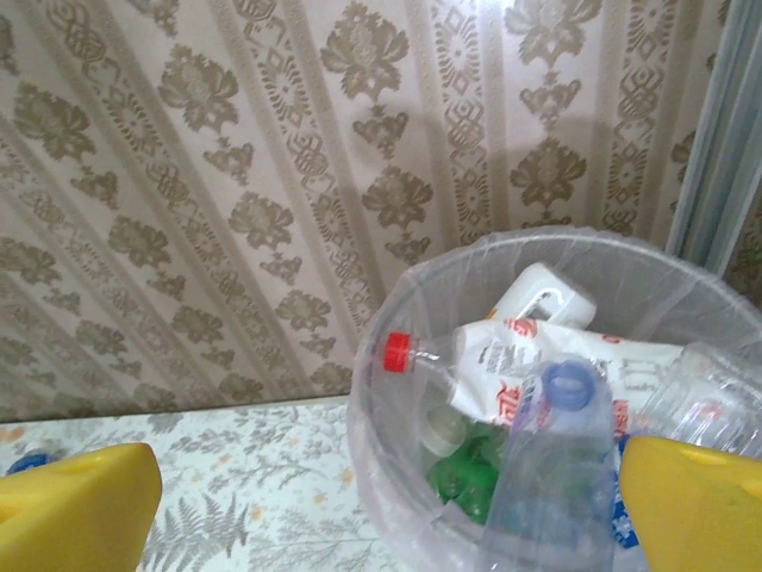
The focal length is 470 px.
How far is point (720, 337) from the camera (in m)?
0.309
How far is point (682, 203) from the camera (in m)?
0.437
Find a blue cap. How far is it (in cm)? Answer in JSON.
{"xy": [567, 380], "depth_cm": 28.7}
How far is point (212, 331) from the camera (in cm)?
59.3
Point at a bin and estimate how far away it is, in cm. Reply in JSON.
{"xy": [651, 297], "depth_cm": 36.2}
